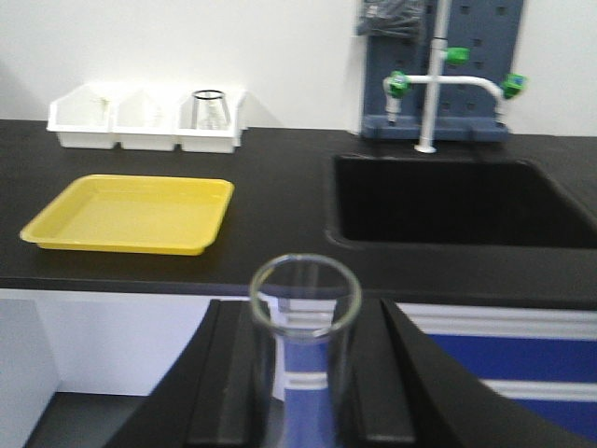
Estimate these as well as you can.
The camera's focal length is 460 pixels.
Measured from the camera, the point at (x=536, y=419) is 73 millimetres away.
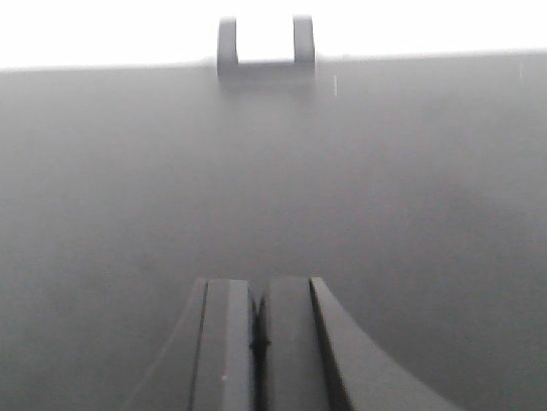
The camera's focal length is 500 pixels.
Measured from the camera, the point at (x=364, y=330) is 321 millimetres away.
